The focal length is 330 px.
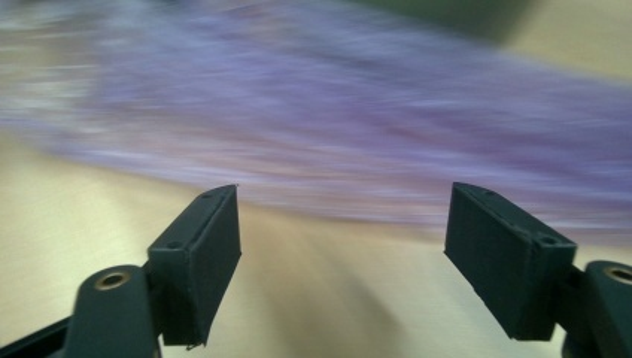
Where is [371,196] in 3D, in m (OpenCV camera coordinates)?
(0.027, 0.008, 0.153)

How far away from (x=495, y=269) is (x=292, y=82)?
0.16m

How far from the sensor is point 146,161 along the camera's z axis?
0.531 ft

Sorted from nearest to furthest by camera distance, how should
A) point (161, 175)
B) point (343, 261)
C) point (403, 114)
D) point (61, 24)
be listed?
point (343, 261) → point (161, 175) → point (403, 114) → point (61, 24)

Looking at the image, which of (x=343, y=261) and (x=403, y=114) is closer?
(x=343, y=261)

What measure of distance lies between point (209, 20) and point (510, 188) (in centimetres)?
23.0

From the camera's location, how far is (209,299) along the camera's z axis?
0.07 metres

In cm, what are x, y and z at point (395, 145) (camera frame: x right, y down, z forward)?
(4.3, -1.8, 17.3)

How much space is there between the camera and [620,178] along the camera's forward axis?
0.17 metres

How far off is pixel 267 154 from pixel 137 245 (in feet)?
0.23

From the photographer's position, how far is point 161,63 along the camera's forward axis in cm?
20.8

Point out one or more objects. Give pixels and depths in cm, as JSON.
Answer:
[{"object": "blurred purple bag", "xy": [334, 112], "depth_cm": 18.7}]

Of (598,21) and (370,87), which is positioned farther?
(598,21)

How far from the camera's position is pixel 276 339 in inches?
4.56

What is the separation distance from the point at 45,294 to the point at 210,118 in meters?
0.11

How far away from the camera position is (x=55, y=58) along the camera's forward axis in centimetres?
20.9

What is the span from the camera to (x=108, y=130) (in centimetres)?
17.4

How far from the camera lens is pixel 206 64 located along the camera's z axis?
0.21 m
